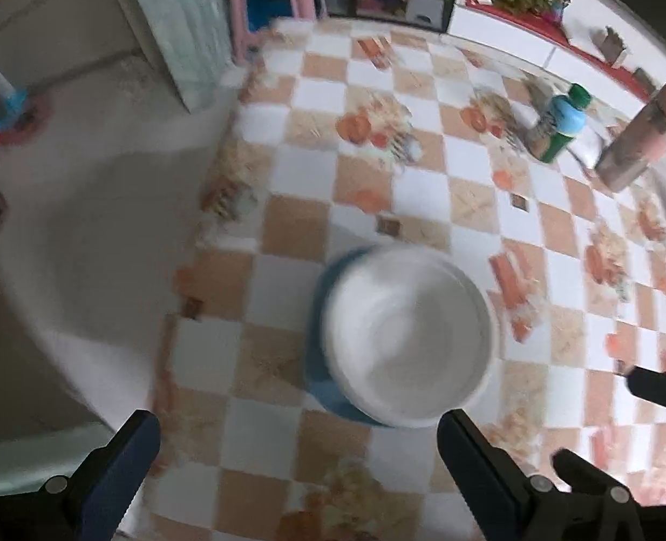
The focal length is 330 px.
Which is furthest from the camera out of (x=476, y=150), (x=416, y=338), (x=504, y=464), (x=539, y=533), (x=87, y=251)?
(x=87, y=251)

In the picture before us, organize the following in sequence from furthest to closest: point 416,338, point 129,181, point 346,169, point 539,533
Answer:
point 129,181, point 346,169, point 416,338, point 539,533

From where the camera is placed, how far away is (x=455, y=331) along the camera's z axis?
0.832 feet

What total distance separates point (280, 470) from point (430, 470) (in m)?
0.135

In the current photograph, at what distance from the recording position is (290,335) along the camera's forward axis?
280 mm

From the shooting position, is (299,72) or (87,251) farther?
(87,251)

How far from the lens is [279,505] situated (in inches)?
9.02

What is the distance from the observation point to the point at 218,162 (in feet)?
1.128

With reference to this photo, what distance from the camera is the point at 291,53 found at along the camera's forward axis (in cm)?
41.2

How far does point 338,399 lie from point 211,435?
116 millimetres

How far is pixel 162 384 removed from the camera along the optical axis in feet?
0.842

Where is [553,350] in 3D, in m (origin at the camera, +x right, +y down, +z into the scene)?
(0.239, 0.075, 0.291)

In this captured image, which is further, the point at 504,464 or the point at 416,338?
the point at 416,338

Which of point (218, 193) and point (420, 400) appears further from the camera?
point (218, 193)

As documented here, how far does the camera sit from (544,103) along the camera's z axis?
423 millimetres

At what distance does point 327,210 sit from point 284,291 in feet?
0.305

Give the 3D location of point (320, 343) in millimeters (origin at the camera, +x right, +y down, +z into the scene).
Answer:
(-10, 58, 263)

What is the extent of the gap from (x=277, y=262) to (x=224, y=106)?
107.4cm

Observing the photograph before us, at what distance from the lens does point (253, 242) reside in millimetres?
305

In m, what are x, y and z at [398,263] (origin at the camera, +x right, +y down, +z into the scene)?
(0.050, -0.006, 0.251)

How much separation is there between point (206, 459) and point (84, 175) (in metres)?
1.267

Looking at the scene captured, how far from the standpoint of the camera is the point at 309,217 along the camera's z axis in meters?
0.320

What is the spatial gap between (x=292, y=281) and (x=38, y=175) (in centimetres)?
152.5
